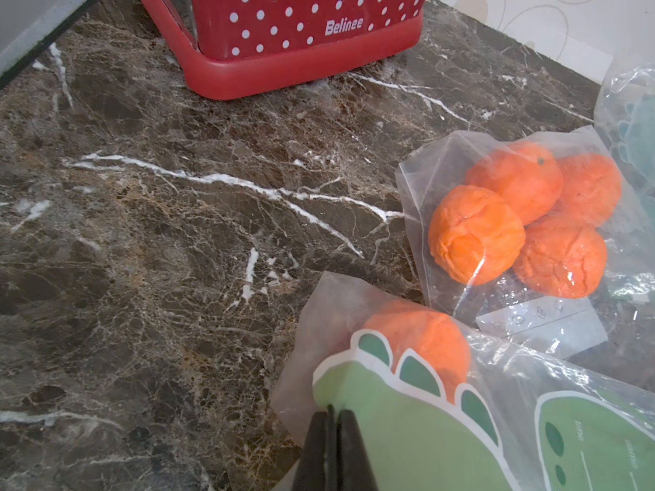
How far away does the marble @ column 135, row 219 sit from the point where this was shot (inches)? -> 8.5
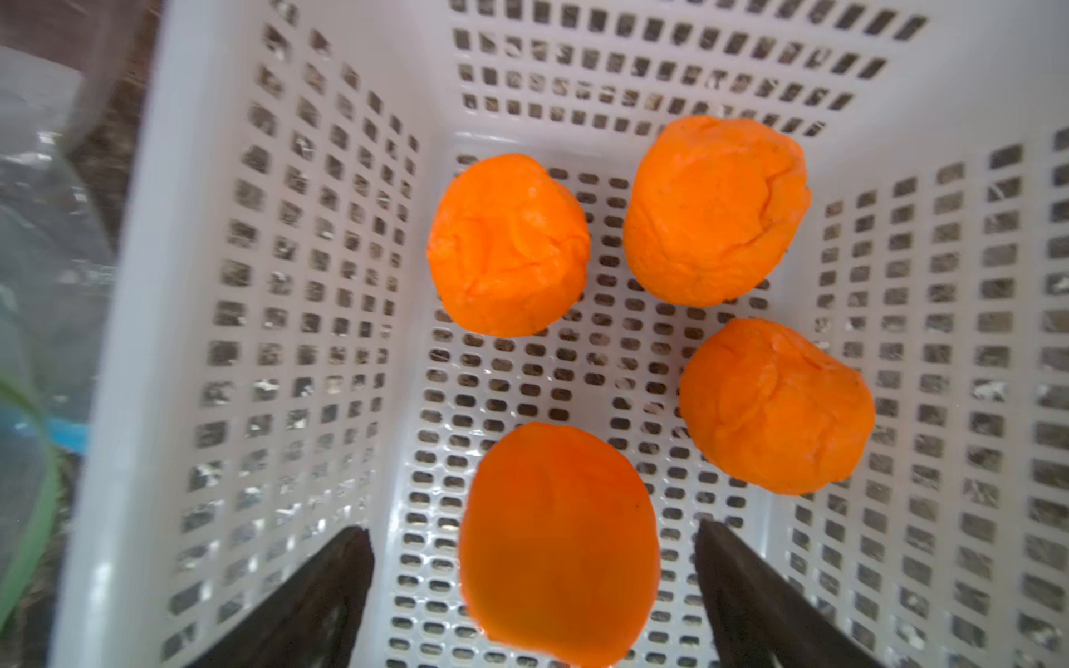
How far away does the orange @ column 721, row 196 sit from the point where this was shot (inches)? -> 5.0
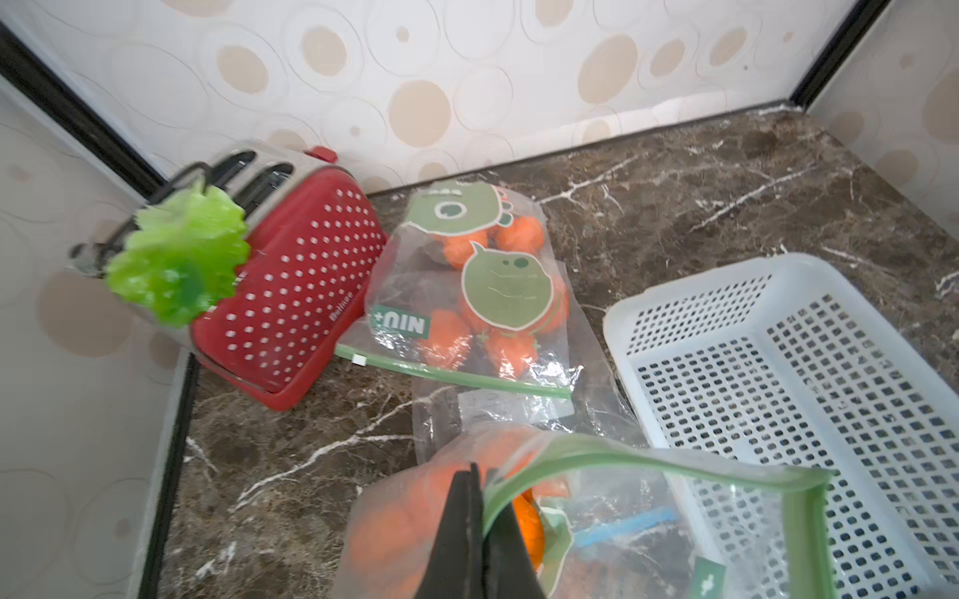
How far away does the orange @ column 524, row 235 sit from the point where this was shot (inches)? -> 17.7
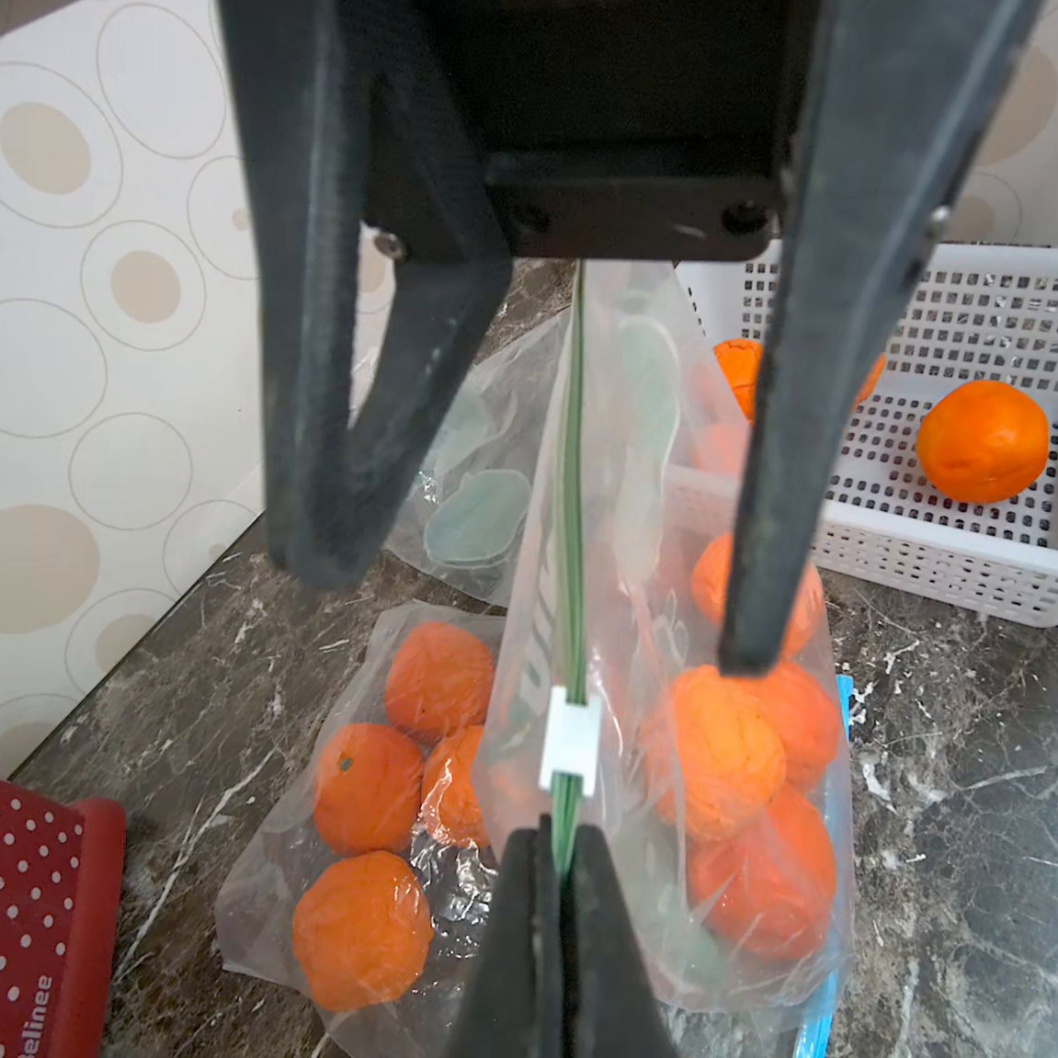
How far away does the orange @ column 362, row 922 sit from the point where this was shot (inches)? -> 12.6
